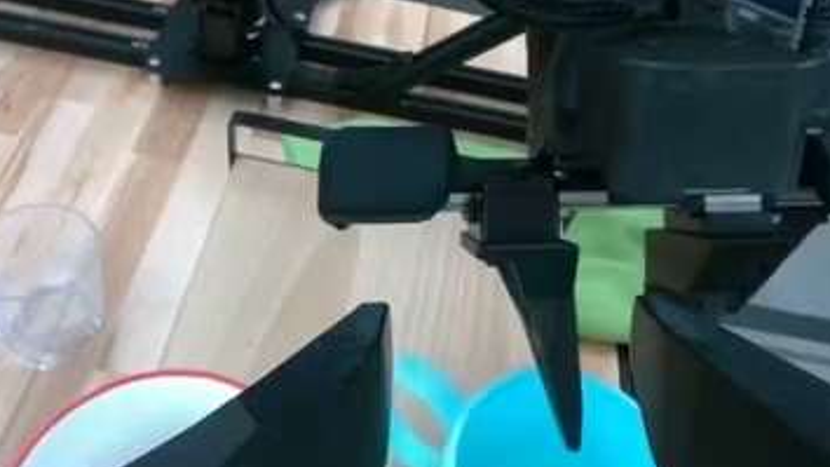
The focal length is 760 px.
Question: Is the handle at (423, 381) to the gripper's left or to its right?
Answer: The handle at (423, 381)? left.

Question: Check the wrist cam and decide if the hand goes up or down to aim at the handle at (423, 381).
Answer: Head down to aim at the handle at (423, 381).

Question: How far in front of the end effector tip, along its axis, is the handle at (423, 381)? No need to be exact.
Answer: Still 22 cm.

